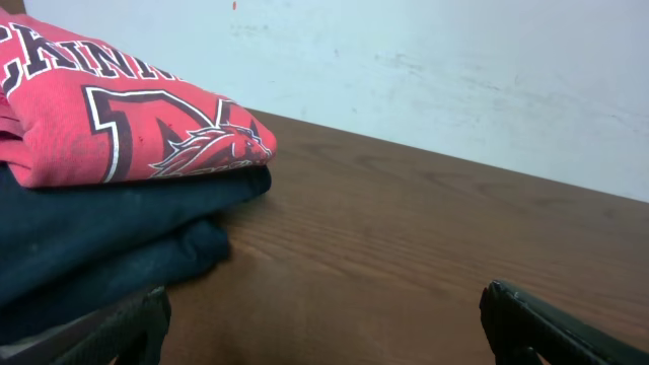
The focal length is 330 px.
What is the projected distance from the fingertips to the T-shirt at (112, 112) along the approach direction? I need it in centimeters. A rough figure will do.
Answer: 11 centimeters
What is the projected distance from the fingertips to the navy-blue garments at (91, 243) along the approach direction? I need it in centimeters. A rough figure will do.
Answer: 8 centimeters
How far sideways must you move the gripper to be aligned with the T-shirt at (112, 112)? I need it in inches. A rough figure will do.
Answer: 5 inches left
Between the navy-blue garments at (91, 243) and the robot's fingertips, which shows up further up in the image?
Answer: the navy-blue garments at (91, 243)
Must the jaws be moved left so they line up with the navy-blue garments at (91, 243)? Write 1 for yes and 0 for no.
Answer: 1
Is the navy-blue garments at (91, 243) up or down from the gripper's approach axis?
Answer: down
